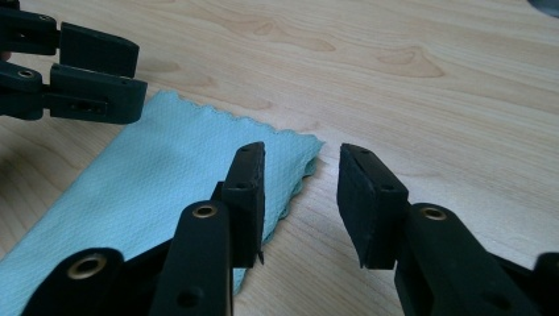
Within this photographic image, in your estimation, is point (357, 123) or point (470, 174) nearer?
point (470, 174)

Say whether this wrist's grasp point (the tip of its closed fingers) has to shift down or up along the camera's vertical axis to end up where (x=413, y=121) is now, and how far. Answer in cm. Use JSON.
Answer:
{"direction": "up", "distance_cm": 2.6}

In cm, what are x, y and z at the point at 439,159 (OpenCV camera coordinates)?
(7.8, 0.1, 13.8)

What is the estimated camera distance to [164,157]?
6.77 inches

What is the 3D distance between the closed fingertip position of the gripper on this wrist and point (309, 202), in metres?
0.03

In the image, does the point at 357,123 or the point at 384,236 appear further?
the point at 357,123

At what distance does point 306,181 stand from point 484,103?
10.2 centimetres

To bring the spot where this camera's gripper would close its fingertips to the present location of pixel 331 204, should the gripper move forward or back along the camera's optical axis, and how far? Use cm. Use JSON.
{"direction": "forward", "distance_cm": 2.6}

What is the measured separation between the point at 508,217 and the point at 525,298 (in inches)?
3.67

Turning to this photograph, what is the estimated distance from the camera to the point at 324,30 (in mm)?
199

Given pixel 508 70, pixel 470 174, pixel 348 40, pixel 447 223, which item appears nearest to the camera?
pixel 447 223

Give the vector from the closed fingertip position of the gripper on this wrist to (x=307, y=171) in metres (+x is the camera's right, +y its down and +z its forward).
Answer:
(0.006, 0.001, 0.036)

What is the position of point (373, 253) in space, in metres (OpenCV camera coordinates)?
(0.025, 0.025, 0.075)

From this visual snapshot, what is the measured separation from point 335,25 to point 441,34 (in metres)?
0.07

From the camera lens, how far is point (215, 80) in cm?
19.6

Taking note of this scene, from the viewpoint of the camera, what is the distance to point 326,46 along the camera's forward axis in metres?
0.19

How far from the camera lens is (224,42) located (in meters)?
0.21

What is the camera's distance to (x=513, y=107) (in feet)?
0.47

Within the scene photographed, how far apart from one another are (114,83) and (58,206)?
88 millimetres

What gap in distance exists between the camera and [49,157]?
0.628 ft

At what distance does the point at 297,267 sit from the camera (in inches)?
5.00

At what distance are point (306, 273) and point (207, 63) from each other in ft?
0.51

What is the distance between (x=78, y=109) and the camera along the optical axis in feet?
0.45

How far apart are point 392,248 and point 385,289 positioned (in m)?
0.05

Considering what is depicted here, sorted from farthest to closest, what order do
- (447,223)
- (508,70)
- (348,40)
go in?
(348,40)
(508,70)
(447,223)

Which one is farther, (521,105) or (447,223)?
(521,105)

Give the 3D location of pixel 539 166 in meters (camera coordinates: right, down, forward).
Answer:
(0.117, 0.004, 0.128)
